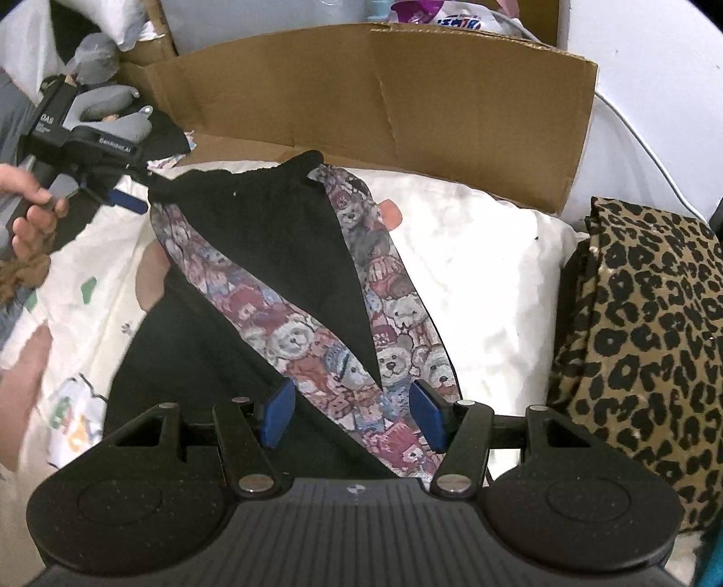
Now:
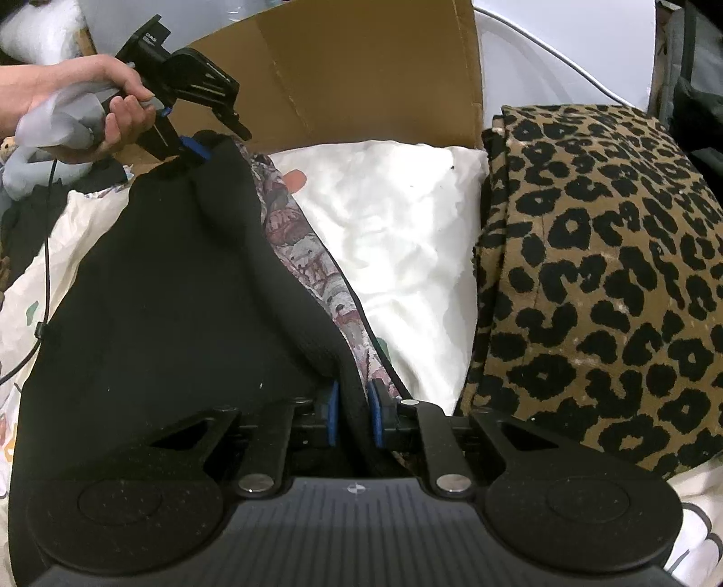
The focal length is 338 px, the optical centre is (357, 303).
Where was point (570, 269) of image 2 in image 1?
[614, 403]
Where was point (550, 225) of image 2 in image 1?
[612, 367]
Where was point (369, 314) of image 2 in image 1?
[462, 386]
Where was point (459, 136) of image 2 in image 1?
[544, 199]
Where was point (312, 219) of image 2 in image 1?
[410, 271]
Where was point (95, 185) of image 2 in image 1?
[154, 152]
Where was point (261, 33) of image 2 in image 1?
[371, 50]
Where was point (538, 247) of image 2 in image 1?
[599, 384]
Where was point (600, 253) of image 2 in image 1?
[636, 394]
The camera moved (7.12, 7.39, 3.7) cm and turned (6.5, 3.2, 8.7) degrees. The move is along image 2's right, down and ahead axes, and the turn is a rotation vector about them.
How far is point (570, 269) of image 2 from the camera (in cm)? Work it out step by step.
In image 1: (614, 403)
Lens distortion: too large to triangulate
Estimated depth ≈ 12.9 cm
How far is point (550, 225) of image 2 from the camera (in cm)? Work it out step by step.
In image 1: (612, 367)
Lens distortion: too large to triangulate
Estimated depth ≈ 14.0 cm
